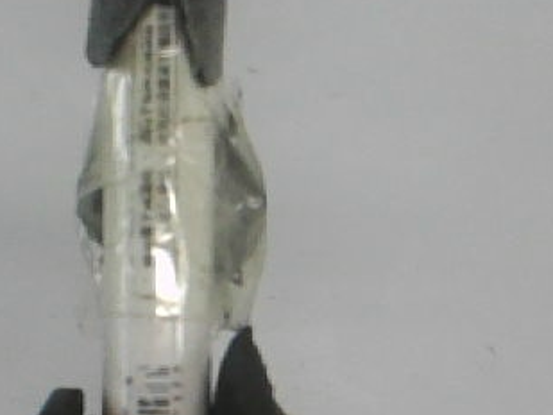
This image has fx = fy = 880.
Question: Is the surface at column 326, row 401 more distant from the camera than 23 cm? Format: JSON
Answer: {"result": true}

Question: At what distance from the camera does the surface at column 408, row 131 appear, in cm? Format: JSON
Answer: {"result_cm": 26.7}

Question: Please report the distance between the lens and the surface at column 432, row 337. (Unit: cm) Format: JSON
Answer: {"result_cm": 28.3}

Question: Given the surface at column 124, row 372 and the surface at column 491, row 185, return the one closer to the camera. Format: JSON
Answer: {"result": "surface at column 124, row 372"}

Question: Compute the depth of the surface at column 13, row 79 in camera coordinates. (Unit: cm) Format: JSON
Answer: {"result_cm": 27.0}

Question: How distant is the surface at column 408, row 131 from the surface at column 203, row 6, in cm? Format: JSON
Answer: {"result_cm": 15.8}

